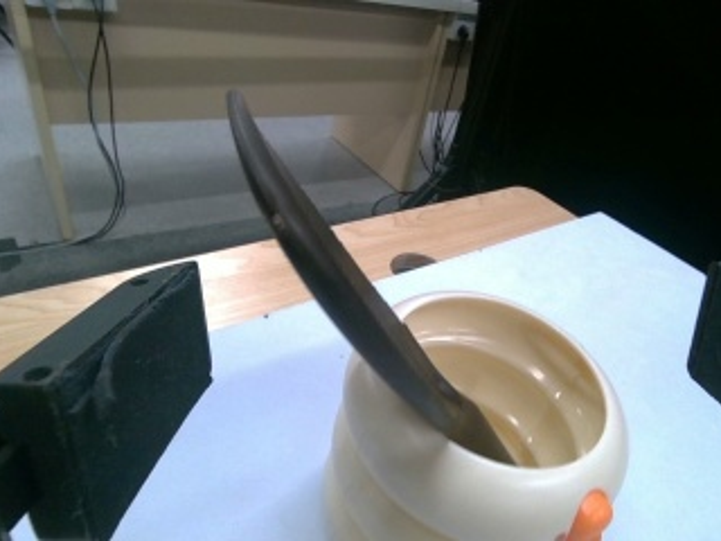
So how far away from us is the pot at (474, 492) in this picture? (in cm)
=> 13.9cm
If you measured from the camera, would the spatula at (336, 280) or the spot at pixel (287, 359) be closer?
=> the spatula at (336, 280)
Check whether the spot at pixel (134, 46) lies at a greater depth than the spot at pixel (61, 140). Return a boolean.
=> false
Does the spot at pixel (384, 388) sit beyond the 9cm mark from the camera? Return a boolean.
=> true
